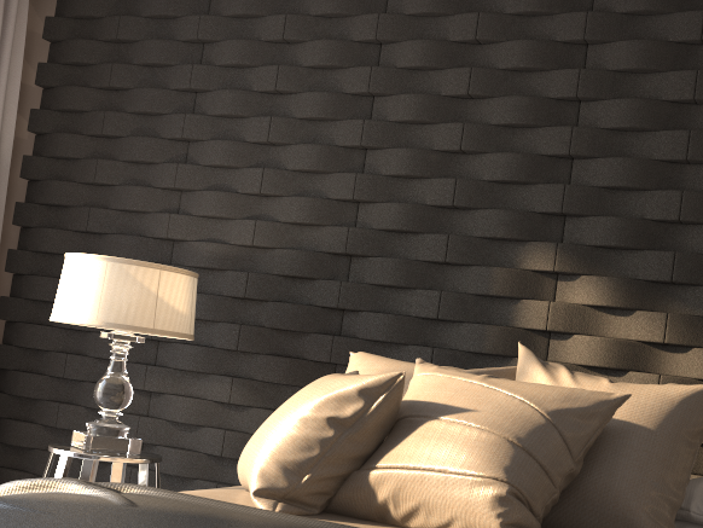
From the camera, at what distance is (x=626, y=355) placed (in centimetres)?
334

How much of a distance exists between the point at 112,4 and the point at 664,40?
2347 millimetres

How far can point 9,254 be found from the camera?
4667 millimetres

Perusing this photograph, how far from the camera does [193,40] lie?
4.40m

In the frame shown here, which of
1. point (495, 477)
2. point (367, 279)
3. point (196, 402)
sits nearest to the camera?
point (495, 477)

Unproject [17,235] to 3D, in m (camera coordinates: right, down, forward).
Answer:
(-1.41, -0.12, 4.78)

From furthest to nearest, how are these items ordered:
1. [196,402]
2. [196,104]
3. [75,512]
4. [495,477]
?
[196,104] → [196,402] → [495,477] → [75,512]

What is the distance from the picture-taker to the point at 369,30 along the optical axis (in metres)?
3.99

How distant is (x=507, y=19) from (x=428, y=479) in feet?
6.26

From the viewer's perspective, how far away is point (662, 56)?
3.44 m

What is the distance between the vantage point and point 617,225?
341cm

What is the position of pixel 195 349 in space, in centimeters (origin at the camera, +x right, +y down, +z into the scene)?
(-59, 33, 414)

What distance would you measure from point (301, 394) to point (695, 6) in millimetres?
1866

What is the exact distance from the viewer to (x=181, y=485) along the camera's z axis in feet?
13.5

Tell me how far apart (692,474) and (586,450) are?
82 cm

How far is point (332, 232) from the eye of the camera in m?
3.94

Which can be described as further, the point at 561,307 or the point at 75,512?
the point at 561,307

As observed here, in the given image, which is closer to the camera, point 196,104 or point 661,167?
point 661,167

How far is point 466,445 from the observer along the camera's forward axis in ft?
8.11

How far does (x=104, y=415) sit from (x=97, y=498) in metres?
1.31

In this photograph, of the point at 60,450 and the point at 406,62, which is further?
the point at 406,62

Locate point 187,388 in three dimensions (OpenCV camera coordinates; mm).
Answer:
(-620, 480, 4177)

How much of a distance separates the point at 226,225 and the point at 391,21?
100 centimetres
